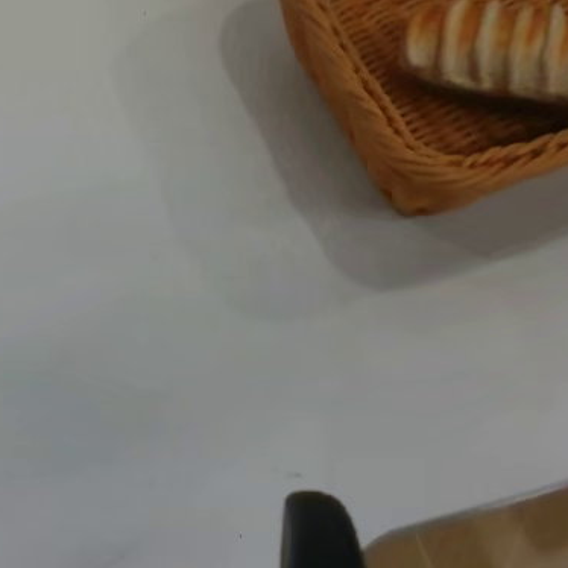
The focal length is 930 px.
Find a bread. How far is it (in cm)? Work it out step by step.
Pixel: (521, 52)
Edges: (516, 97), (524, 5)
Size in pixels = √((524 − 516)² + (97 − 5)²) = 92 px
Actual size ≈ 4.5 cm
Distance = focal length × actual size / size in pixels = 930 × 4.5 / 92 = 45.5 cm
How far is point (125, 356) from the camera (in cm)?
45.7
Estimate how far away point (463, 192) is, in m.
0.397
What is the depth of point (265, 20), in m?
0.543
